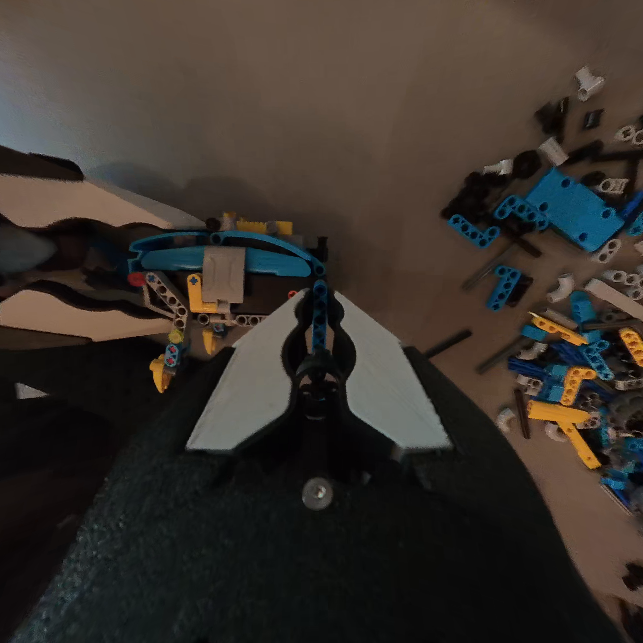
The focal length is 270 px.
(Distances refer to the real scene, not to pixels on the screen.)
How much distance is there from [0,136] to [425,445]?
381 mm

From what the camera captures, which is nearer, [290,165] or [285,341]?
[285,341]

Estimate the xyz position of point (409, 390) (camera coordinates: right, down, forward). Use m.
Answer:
(0.025, 0.020, 0.078)

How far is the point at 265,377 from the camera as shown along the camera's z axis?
0.083 metres

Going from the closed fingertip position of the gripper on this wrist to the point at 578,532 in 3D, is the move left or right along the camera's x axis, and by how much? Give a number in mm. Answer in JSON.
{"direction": "right", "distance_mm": 243}

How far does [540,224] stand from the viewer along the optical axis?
0.580 ft

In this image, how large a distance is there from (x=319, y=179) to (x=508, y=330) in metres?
0.182

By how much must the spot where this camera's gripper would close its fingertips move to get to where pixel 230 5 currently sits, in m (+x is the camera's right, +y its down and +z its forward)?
(-0.057, -0.186, 0.019)

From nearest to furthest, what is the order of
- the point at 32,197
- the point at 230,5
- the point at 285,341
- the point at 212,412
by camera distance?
the point at 212,412 < the point at 285,341 < the point at 32,197 < the point at 230,5

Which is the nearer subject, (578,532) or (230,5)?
(230,5)

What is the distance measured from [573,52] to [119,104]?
0.297m

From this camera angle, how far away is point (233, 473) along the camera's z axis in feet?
0.196

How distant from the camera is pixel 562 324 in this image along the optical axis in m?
0.193

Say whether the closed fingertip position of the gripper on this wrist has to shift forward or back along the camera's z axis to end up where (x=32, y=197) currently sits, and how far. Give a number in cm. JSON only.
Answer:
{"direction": "back", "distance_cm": 2.0}

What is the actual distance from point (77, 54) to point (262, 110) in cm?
14.4

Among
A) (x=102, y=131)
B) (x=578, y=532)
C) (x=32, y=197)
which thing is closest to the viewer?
(x=32, y=197)

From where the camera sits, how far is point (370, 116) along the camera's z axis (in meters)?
0.178

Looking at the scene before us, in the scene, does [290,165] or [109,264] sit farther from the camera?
[109,264]

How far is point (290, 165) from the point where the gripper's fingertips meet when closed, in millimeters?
109

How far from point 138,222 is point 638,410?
354 mm

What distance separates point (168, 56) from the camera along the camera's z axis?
7.34 inches

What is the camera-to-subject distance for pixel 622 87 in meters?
0.153

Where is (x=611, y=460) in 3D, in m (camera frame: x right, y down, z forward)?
(0.231, 0.111, 0.215)

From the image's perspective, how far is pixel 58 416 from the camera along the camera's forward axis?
12.32 inches

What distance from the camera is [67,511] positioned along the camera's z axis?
27.5cm

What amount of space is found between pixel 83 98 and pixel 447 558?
33.0 centimetres

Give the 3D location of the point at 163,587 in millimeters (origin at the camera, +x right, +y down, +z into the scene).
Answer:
(-24, 40, 41)
